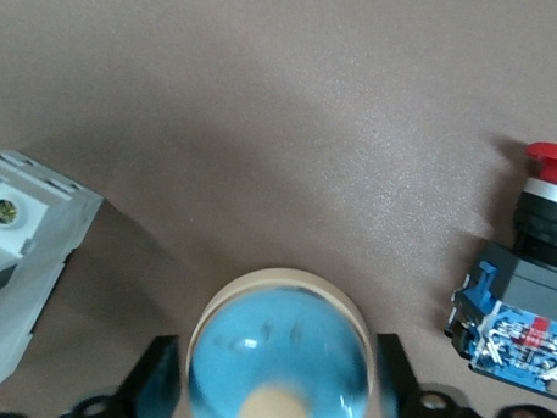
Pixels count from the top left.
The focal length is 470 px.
Between the blue bell @ column 280, row 351 and pixel column 450, row 137, which is further from where the shot was taken?

pixel column 450, row 137

Taking depth into account, what's the distance between pixel column 85, row 182 and the blue bell @ column 280, row 351? Give it in mm. No need to be exact. Number only.

91

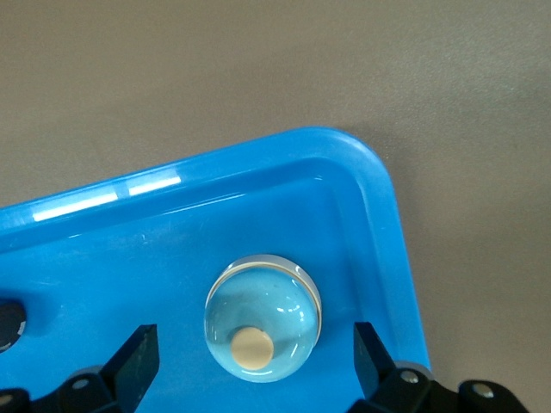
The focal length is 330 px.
Between pixel column 478, row 319 and the bell @ column 263, row 317, which is further from where the shot was taken?

pixel column 478, row 319

Taking depth into account, what's the distance between the bell @ column 263, row 317 and pixel column 478, row 319? Give it in mm. No need to be exact. Number only.

122

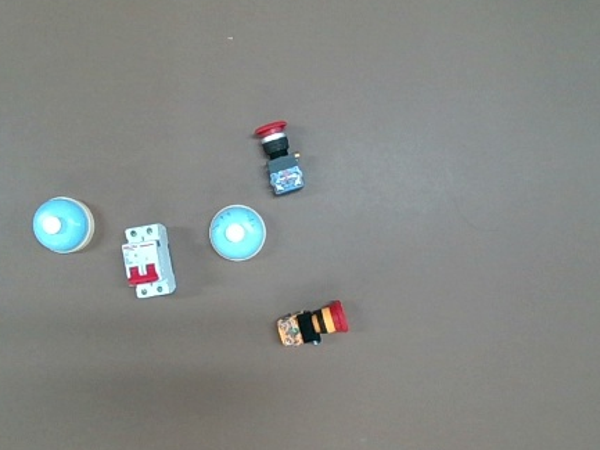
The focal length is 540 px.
Taking depth into account, what's the distance between pixel column 356, row 194 and pixel column 401, row 121? Give it in mm. No need to be exact. Number only.

98

